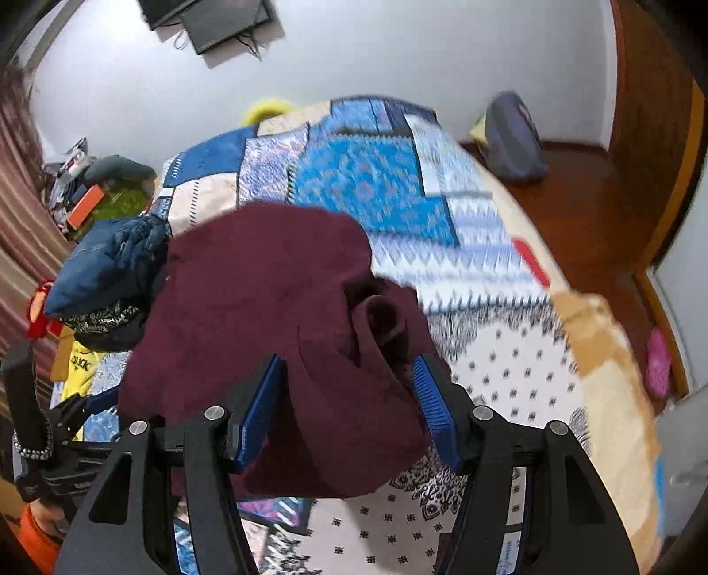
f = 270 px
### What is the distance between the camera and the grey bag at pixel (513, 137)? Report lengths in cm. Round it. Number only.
93

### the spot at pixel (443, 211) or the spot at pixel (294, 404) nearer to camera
spot at pixel (294, 404)

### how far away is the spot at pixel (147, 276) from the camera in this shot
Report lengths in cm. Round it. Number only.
38

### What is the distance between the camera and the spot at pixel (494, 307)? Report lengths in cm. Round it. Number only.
24

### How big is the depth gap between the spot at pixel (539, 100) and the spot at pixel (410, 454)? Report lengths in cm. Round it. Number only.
79

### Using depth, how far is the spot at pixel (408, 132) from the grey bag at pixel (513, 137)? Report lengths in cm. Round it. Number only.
89

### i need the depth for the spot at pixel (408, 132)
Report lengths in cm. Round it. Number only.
47

